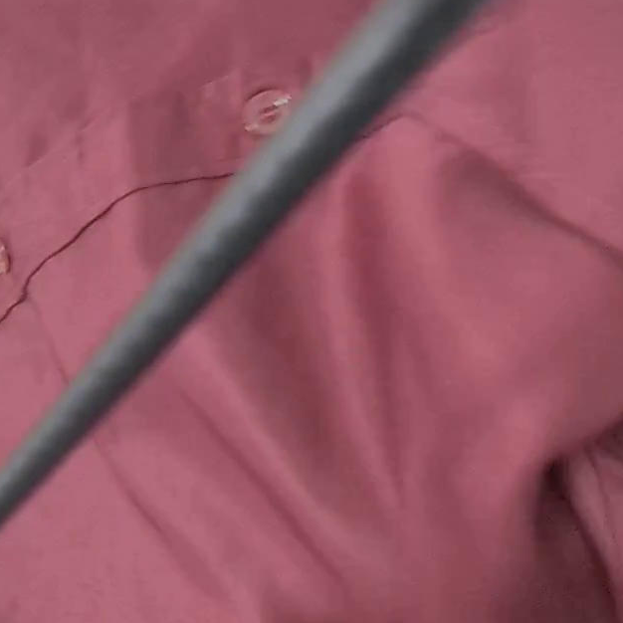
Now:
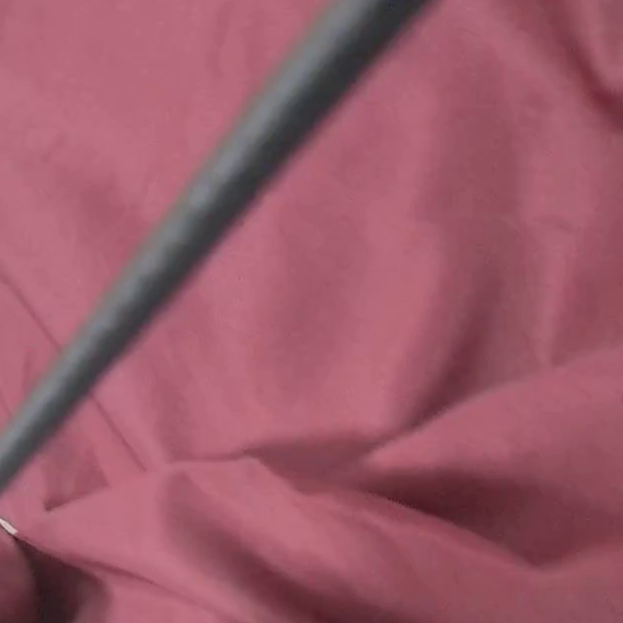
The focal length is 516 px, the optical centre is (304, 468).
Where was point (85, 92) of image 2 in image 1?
[21, 586]
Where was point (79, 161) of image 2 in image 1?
out of view
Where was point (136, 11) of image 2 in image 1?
[43, 534]
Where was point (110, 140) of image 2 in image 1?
out of view
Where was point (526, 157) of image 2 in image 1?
out of view
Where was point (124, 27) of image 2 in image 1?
[37, 544]
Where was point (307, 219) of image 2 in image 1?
out of view
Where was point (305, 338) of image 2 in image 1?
out of view
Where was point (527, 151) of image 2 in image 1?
out of view
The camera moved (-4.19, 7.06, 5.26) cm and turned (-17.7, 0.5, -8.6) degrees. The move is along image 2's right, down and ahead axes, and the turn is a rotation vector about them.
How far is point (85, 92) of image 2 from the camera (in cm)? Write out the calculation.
In image 1: (21, 586)
Lens distortion: too large to triangulate
Depth by eye ≈ 10.7 cm
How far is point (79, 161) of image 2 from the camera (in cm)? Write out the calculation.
In image 1: out of view, so can't triangulate
Depth by eye ≈ 11.1 cm
